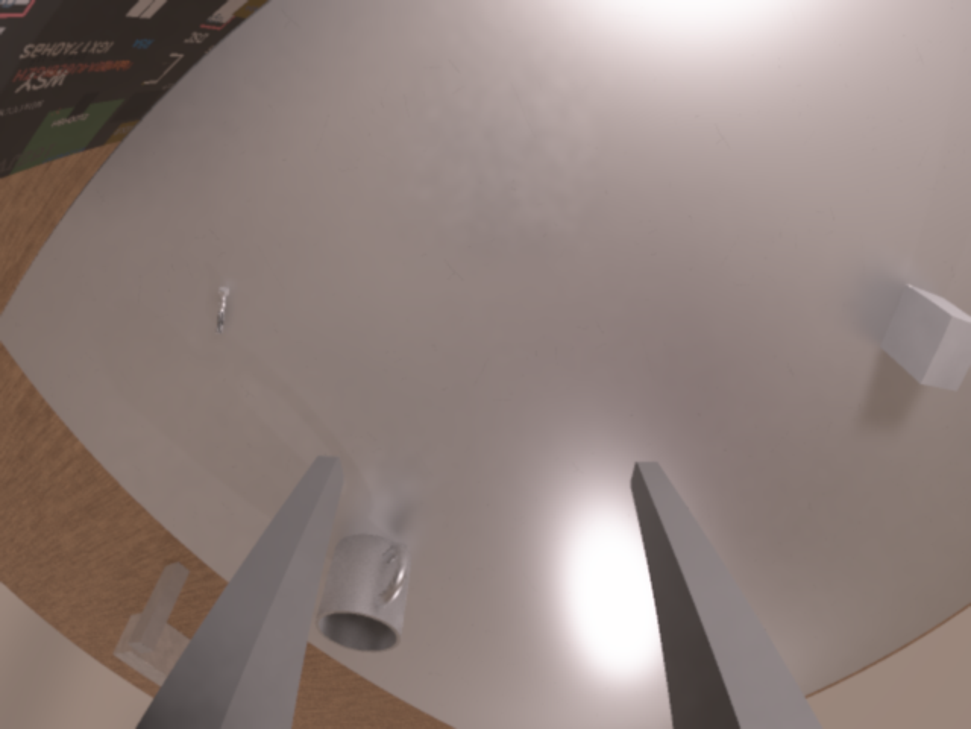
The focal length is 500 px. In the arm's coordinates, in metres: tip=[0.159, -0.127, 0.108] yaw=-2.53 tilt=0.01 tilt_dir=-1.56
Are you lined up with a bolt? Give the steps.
Bolt: at (223, 295)
Going straight down, the gripper lands at: (489, 285)
Offset right in the picture ≈ -0.162 m
Offset up in the picture ≈ -0.001 m
Picture right, in the arm's axes = (cos(yaw), sin(yaw)) = (cos(-2.53), sin(-2.53)) = (-0.819, -0.574)
Picture up, in the arm's axes = (-sin(yaw), cos(yaw)) = (0.574, -0.819)
Move = offset right × picture right + offset up × picture up = -0.162 × (-0.819, -0.574) + (-0.001) × (0.574, -0.819) = (0.132, 0.094) m
Target = tip + move = (0.159, -0.127) + (0.132, 0.094) = (0.291, -0.033) m
Distance to move = √(0.132² + 0.094²) = 0.162 m
Lined up (within 0.02 m)? 0.162 ≥ 0.02, so no
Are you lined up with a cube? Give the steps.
Cube: at (929, 339)
Going straight down, the gripper lands at: (489, 285)
Offset right in the picture ≈ 0.297 m
Offset up in the picture ≈ -0.003 m
Picture right, in the arm's axes = (cos(yaw), sin(yaw)) = (cos(-2.53), sin(-2.53)) = (-0.819, -0.574)
Picture up, in the arm's axes = (-sin(yaw), cos(yaw)) = (0.574, -0.819)
Move = offset right × picture right + offset up × picture up = 0.297 × (-0.819, -0.574) + (-0.003) × (0.574, -0.819) = (-0.245, -0.168) m
Target = tip + move = (0.159, -0.127) + (-0.245, -0.168) = (-0.086, -0.295) m
Distance to move = √((-0.245)² + (-0.168)²) = 0.297 m
Lined up (within 0.02 m)? 0.297 ≥ 0.02, so no
